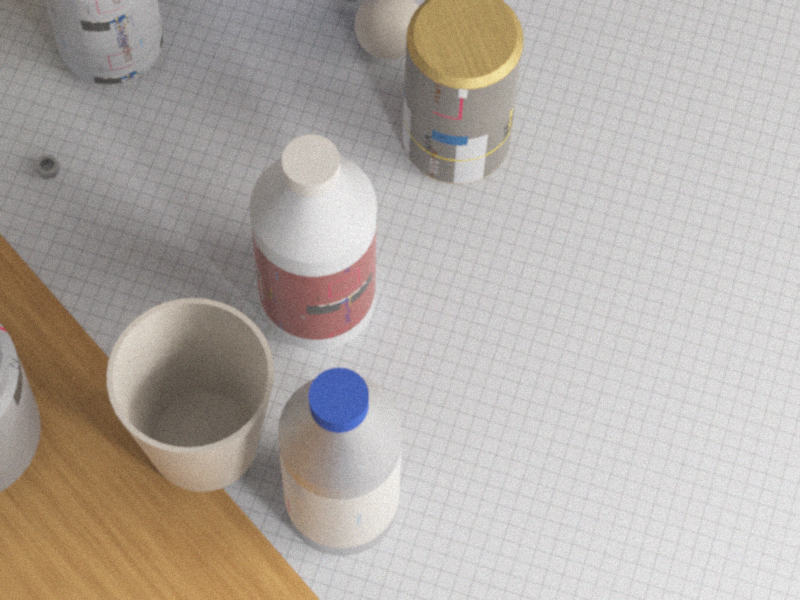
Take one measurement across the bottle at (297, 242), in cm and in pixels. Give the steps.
Physical span ≈ 6.6 cm
Endpoints: (253, 242), (375, 242)
Span in pixels = 375 - 253 = 122 px
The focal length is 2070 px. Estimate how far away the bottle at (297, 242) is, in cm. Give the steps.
Distance from the camera = focal length × physical span / span in pixels = 2070 × 6.6 / 122 = 112.0 cm
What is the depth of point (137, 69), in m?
1.270
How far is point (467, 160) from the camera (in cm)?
122.5
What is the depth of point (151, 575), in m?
1.150
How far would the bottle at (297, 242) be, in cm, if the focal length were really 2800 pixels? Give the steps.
Distance from the camera = focal length × physical span / span in pixels = 2800 × 6.6 / 122 = 151.5 cm
